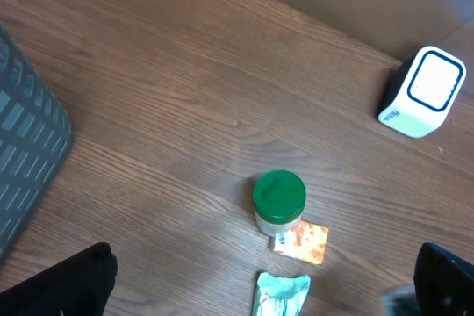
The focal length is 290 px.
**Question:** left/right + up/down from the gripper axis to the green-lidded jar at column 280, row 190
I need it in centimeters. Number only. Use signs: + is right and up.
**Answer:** 3, -12

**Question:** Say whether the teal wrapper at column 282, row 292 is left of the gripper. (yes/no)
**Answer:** No.

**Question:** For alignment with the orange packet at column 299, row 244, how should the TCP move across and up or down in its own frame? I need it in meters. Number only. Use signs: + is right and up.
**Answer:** 0.07, -0.22

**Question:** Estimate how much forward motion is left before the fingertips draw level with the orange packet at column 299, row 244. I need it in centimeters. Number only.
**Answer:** 24

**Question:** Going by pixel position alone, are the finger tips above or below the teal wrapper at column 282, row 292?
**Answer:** Above.

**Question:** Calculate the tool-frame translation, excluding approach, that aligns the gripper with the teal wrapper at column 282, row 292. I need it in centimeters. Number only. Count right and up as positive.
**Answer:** 4, -26

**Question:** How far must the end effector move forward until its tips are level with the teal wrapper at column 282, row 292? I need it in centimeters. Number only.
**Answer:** 20

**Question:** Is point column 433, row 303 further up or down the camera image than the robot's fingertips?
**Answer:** Down.

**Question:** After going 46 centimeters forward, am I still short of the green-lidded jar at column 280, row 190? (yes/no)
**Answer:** No.

